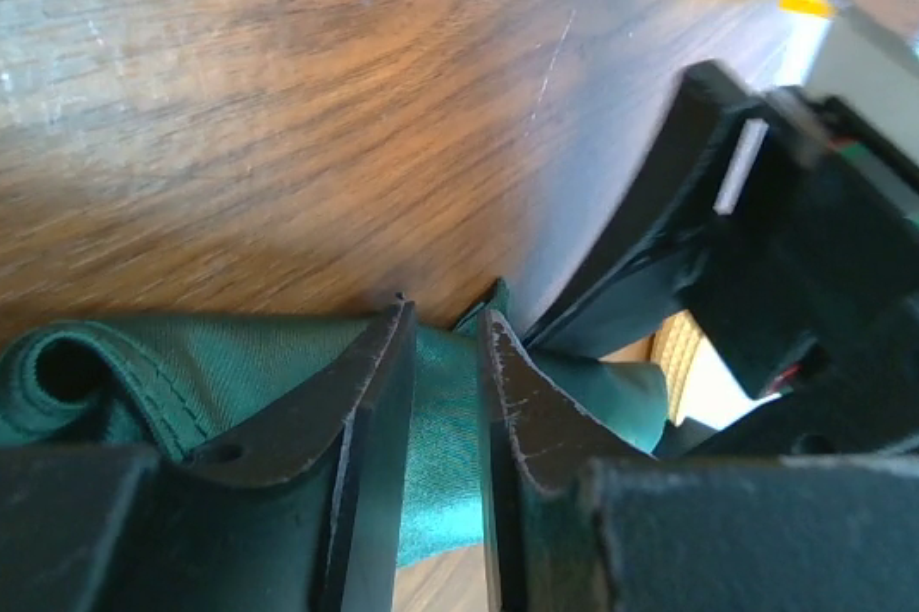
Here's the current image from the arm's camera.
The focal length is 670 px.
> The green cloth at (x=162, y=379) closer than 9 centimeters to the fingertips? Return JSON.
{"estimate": true}
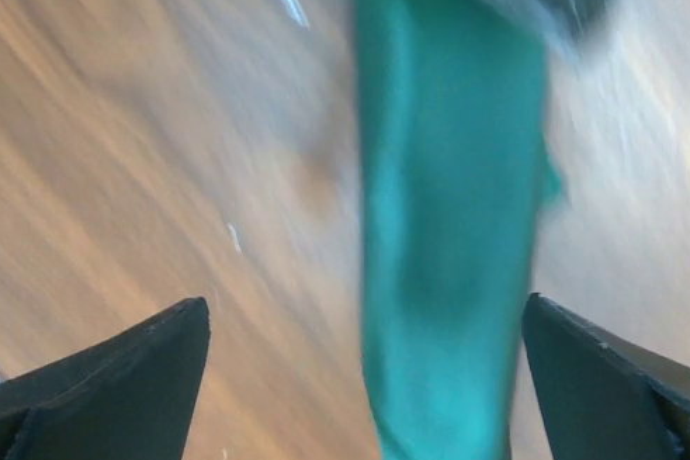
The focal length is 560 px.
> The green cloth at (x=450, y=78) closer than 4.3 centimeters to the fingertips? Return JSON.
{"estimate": false}
